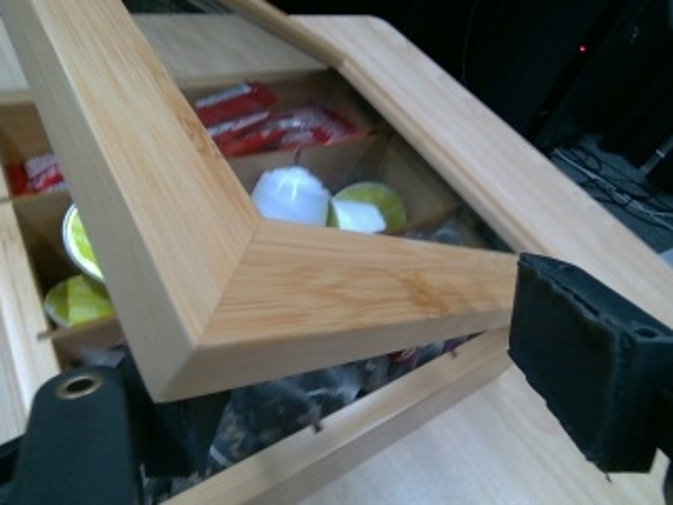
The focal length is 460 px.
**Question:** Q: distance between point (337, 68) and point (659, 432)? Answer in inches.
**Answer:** 11.9 inches

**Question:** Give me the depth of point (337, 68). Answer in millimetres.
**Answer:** 323 millimetres

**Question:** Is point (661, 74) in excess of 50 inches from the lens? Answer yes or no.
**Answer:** yes

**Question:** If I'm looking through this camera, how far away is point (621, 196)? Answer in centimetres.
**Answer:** 177.5 centimetres

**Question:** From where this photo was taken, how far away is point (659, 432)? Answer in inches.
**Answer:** 2.7 inches

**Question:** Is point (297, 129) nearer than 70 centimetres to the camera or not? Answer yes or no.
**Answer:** yes

